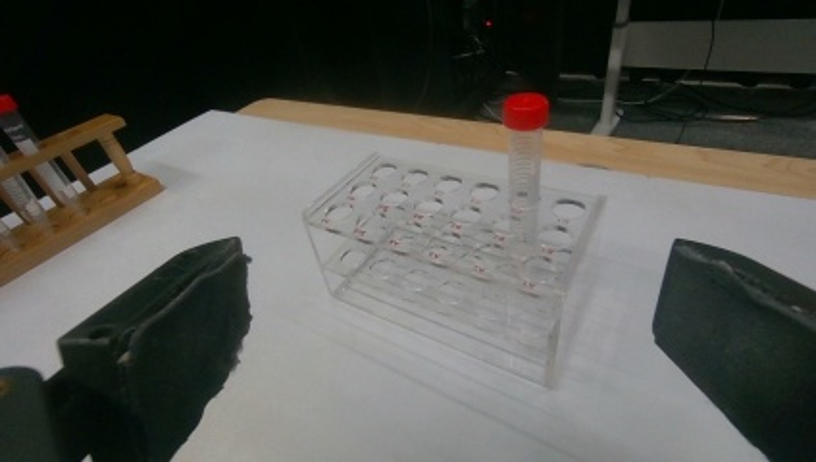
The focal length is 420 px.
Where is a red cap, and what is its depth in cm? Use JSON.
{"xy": [526, 106], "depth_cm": 19.3}
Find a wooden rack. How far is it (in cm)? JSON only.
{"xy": [112, 197], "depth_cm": 43.2}
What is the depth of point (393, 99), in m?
1.620
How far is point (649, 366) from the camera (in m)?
0.219
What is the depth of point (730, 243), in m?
0.276
